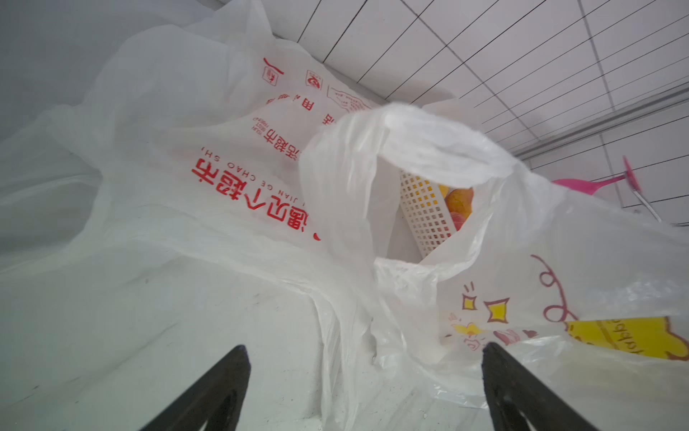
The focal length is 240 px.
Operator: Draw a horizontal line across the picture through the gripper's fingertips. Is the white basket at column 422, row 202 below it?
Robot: No
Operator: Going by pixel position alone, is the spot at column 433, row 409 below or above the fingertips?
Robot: Below
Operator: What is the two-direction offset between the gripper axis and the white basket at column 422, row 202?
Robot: Right: 4.1 inches, down: 2.6 inches
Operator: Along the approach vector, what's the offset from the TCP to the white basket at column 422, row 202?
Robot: Approx. 11.3 inches
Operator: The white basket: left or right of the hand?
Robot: Right
